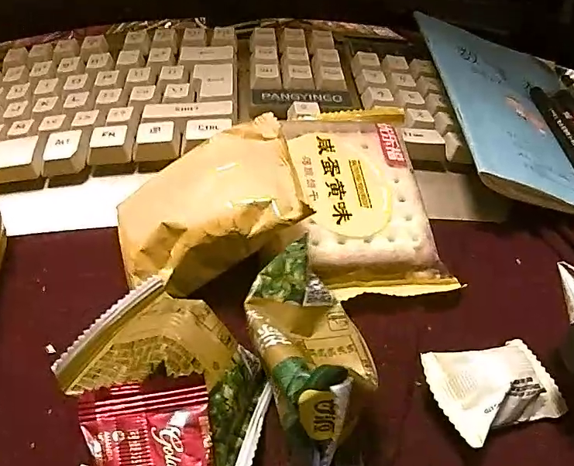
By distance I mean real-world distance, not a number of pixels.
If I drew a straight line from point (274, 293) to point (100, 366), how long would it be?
Around 0.051 meters
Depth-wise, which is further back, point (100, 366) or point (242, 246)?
Point (242, 246)
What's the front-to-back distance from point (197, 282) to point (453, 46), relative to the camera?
Around 0.122 meters
